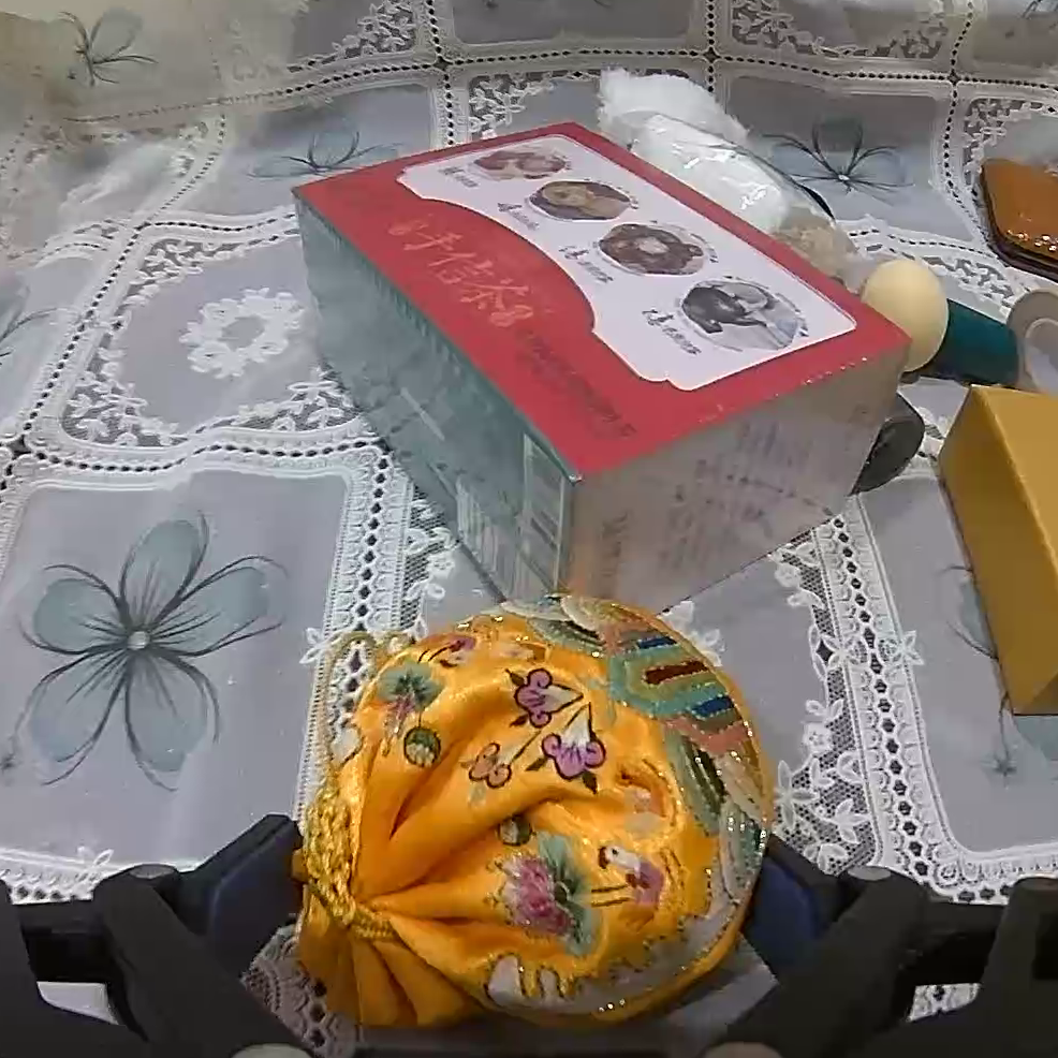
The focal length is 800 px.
**Question:** I'm wondering whether the yellow embroidered pouch is less wide than 3cm. True or false?
**Answer:** False

**Question:** From this vantage point, how far off is the red box?
**Answer:** About 15.5cm

**Question:** For this image, determine the depth of the yellow embroidered pouch.
**Answer:** About 10.9cm

